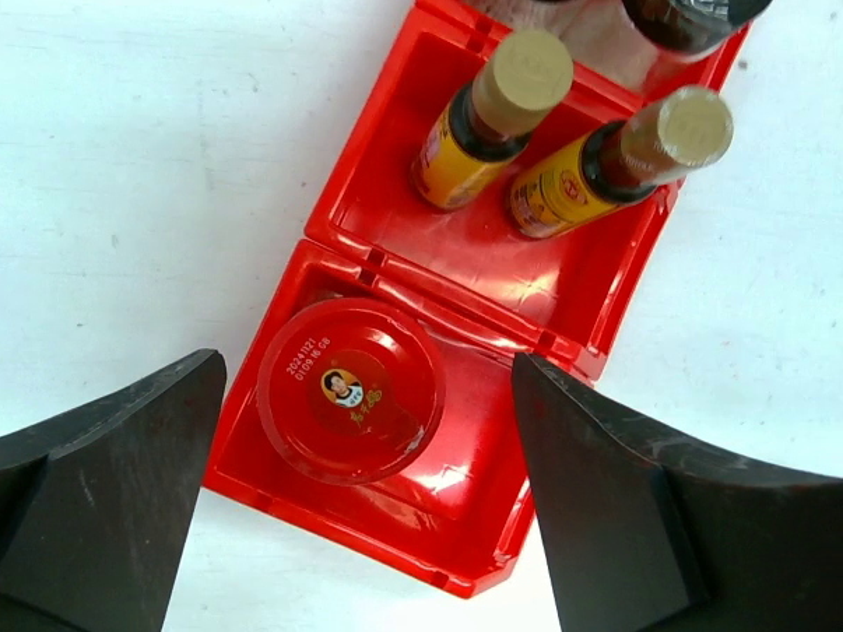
> How far must I push the gripper forward so the fingertips line up with the jar located at x=350, y=389? No need to be exact.
15 mm
> In which direction and by how much should the end effector translate sideways to align with the jar located at x=350, y=389? No need to be exact.
7 mm left
